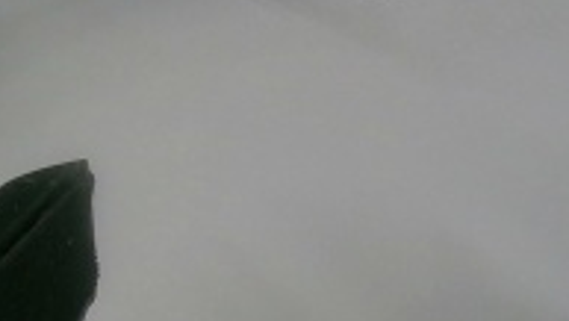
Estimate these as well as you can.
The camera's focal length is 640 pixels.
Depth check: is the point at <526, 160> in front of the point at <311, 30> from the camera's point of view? Yes.
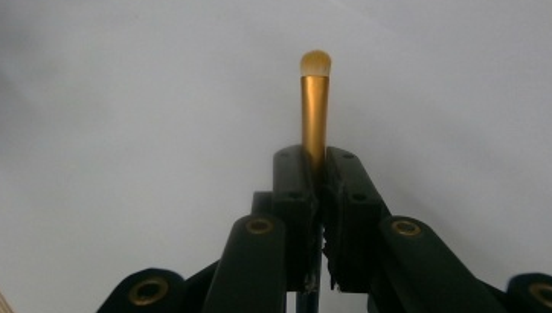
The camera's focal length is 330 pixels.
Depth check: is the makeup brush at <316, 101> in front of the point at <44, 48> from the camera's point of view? Yes.
